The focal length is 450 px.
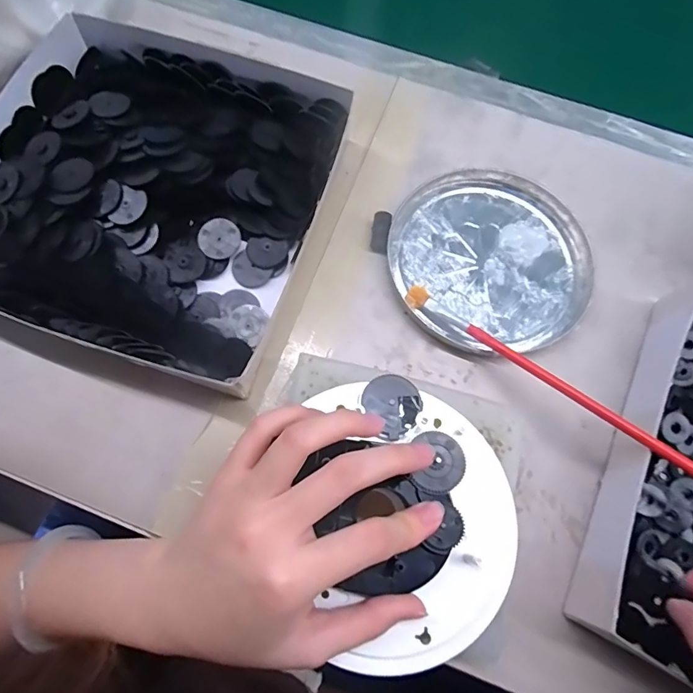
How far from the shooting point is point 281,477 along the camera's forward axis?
170mm

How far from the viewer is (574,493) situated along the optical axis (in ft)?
0.880

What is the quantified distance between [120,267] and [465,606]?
0.255m

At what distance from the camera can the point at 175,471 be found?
24.6 cm

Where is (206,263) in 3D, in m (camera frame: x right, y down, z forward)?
(-0.089, -0.053, 0.278)

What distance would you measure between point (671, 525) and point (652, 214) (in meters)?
0.204

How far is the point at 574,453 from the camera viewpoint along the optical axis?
275 millimetres

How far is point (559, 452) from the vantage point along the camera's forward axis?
0.274 metres

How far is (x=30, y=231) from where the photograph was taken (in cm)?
25.1

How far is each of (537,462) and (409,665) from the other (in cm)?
13.2

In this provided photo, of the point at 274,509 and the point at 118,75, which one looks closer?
the point at 274,509

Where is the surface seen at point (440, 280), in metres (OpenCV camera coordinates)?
(0.060, -0.043, 0.300)

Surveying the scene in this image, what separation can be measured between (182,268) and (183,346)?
0.053 meters

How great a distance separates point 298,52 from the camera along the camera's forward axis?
35.1 centimetres

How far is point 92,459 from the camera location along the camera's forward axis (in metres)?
0.244

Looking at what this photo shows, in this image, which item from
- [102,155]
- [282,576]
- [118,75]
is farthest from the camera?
[118,75]

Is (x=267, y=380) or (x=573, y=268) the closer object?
(x=267, y=380)

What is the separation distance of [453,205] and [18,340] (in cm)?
29.5

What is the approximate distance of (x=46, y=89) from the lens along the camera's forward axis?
0.291 meters

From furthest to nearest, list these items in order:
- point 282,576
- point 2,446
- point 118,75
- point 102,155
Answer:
point 118,75, point 102,155, point 2,446, point 282,576

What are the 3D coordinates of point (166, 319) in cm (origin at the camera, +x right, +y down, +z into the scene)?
(-10.7, -1.6, 25.8)

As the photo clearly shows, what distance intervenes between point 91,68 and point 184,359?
0.224 metres

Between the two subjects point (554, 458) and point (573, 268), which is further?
point (573, 268)
